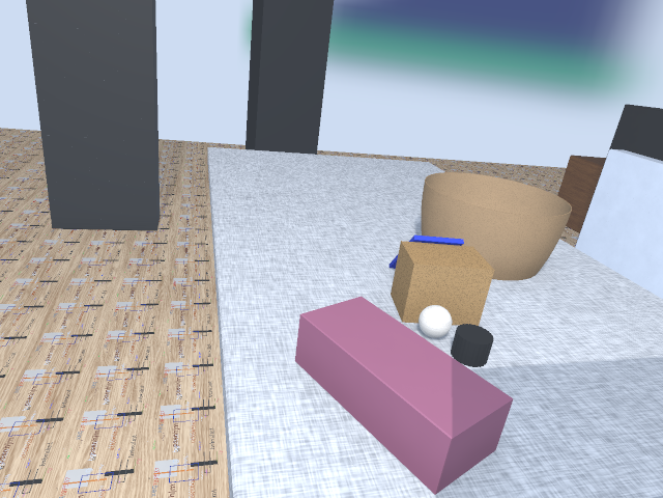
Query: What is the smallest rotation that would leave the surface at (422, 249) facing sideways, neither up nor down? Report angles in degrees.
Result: 90 deg
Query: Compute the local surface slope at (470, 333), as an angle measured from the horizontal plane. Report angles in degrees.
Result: 0 deg
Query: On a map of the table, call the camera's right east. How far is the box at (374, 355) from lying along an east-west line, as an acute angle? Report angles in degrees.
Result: 51 deg
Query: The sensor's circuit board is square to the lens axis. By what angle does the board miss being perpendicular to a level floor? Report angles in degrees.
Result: 23 deg
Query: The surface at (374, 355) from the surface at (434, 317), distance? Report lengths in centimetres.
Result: 12cm
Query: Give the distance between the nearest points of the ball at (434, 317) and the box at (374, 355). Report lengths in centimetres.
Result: 6cm
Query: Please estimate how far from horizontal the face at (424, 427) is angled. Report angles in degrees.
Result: 90 deg
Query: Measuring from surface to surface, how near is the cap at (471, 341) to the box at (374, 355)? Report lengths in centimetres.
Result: 6cm
